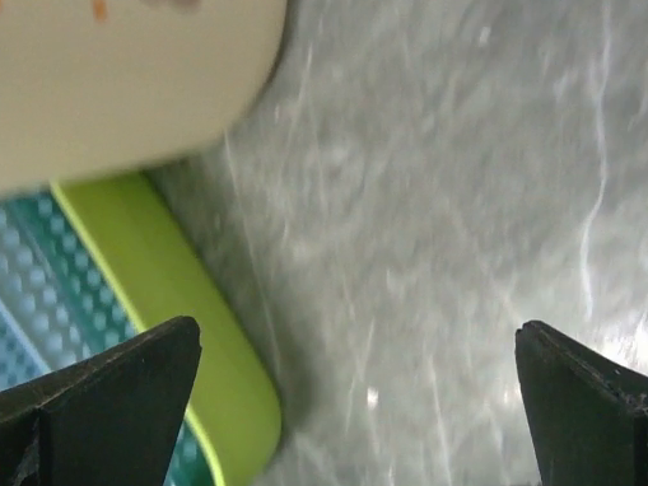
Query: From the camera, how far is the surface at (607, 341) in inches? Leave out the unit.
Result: 9.4
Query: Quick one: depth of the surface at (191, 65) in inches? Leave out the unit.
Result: 10.5
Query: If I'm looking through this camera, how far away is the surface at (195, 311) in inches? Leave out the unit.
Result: 14.6
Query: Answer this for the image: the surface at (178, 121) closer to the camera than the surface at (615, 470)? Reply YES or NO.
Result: NO.
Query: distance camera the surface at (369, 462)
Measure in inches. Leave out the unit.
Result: 14.2
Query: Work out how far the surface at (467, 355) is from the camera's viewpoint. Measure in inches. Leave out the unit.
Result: 11.4
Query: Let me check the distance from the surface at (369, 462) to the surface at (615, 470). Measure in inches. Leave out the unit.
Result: 11.9
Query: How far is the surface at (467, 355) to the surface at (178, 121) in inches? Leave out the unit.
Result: 7.7
